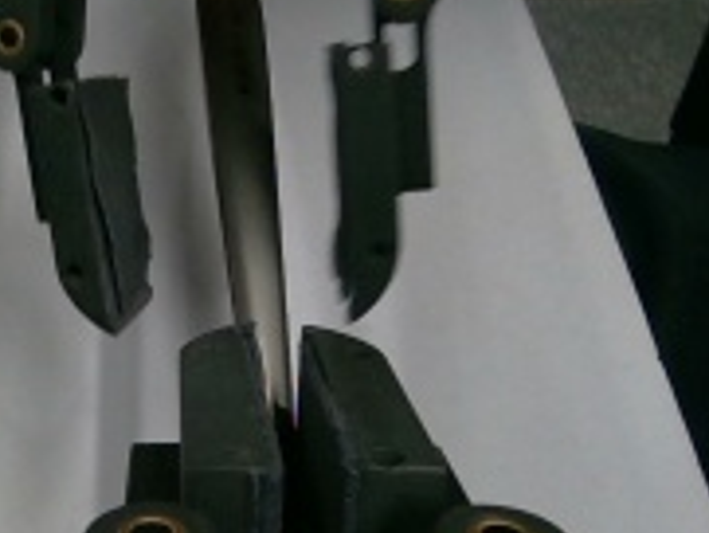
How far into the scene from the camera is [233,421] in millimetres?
80

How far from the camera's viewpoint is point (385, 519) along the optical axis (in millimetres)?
75

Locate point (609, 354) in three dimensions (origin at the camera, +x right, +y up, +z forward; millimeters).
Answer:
(56, -20, 202)

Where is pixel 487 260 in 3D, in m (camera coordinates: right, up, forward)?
(0.030, 0.001, 0.212)

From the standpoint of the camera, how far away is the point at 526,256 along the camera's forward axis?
0.214 metres

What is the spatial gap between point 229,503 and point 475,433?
0.389 feet

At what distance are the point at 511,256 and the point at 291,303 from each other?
0.055m

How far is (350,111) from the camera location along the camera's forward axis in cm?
12.6

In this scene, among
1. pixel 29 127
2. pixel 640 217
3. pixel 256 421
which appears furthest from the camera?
pixel 640 217

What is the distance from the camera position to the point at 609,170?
32.8cm

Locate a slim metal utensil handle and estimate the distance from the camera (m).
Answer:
(244, 170), 0.127 m

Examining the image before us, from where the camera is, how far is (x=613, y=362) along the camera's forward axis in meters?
0.201

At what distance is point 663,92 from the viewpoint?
1.195 metres

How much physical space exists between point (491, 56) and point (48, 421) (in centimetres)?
15.9

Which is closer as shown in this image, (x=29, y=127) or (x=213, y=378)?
(x=213, y=378)

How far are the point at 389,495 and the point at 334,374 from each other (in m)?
0.019

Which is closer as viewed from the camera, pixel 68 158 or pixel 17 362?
pixel 68 158

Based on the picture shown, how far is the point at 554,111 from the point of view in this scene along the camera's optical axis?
0.801 feet
